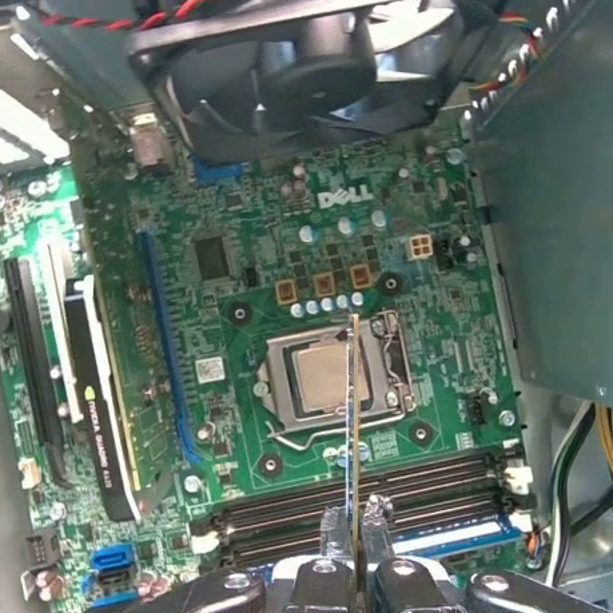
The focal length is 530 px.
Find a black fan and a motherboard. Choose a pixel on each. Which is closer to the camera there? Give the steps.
Black fan: at (270, 75), depth ≈ 15.0 cm
Motherboard: at (171, 293), depth ≈ 25.8 cm
Comparison: 15.0 < 25.8
Answer: black fan
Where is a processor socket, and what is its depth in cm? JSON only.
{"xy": [302, 370], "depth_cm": 25.3}
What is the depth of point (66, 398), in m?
0.246
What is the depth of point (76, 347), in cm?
18.8
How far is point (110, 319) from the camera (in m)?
0.189
